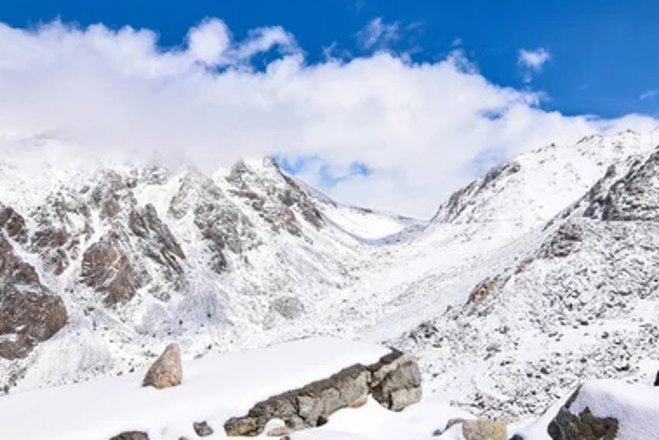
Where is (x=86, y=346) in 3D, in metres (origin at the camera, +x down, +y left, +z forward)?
(16.06, 30.50, 67.12)

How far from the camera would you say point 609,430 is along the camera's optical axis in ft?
39.9

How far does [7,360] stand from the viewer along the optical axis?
210 feet

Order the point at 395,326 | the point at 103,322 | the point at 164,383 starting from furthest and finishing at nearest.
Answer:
the point at 103,322 → the point at 395,326 → the point at 164,383

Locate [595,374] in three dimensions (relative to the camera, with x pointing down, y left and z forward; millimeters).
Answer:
(7198, -12361, 24097)

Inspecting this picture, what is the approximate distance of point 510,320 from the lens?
3084cm

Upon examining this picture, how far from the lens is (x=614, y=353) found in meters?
25.4

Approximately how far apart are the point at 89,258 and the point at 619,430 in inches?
3154

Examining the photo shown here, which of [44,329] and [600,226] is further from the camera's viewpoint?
[44,329]

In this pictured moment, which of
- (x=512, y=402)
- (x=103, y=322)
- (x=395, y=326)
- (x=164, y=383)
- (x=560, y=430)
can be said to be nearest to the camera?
(x=164, y=383)

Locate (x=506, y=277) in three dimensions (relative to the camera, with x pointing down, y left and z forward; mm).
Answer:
(3983, -12184, 36253)

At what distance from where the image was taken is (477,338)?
99.2 ft

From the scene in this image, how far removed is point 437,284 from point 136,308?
149 ft

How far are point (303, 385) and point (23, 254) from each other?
76921mm

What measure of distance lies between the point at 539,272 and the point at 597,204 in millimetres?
12377

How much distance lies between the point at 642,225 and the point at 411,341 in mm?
17534

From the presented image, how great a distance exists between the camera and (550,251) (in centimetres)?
3650

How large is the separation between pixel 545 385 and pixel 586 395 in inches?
469

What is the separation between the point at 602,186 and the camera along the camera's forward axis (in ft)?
172

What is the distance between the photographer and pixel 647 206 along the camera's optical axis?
122ft

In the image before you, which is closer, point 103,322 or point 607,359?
point 607,359

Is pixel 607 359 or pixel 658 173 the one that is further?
pixel 658 173

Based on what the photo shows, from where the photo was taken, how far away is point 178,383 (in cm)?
1116
